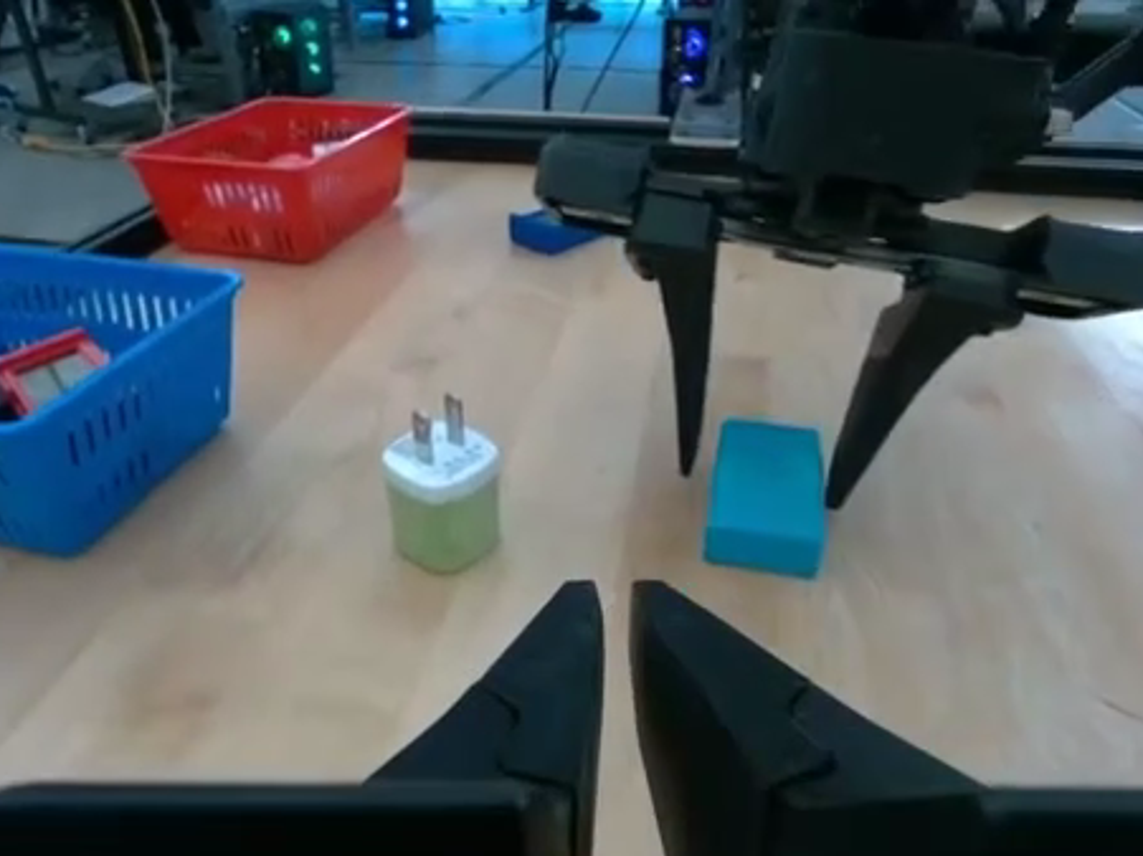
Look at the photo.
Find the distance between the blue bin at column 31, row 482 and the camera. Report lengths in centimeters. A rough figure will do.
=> about 23 cm
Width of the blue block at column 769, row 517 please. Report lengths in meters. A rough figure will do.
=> about 0.03 m
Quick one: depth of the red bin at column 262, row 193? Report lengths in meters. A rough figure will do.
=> about 0.43 m
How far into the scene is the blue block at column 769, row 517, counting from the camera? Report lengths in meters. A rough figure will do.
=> about 0.25 m
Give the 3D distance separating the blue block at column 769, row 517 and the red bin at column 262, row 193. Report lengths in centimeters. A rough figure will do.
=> about 33 cm
